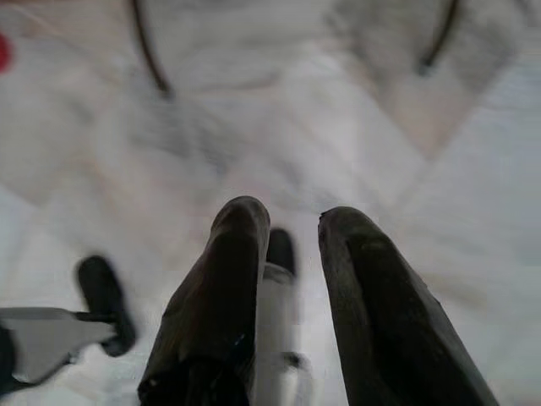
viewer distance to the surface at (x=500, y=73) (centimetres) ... 58
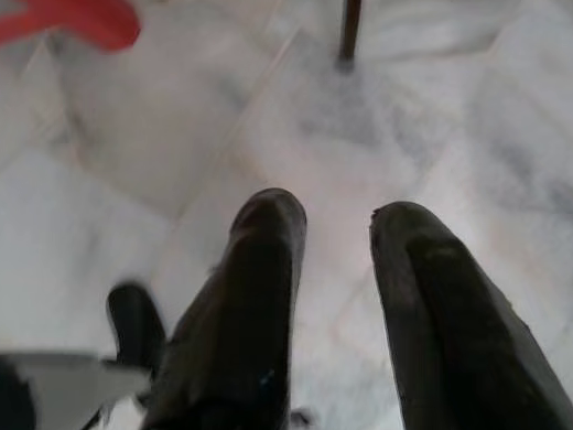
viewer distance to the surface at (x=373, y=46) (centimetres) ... 60
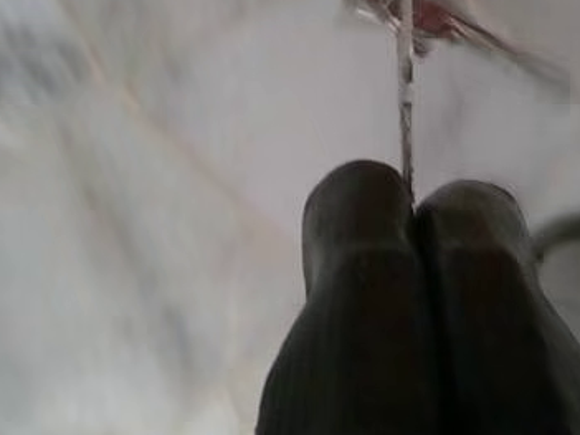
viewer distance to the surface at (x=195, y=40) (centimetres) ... 63
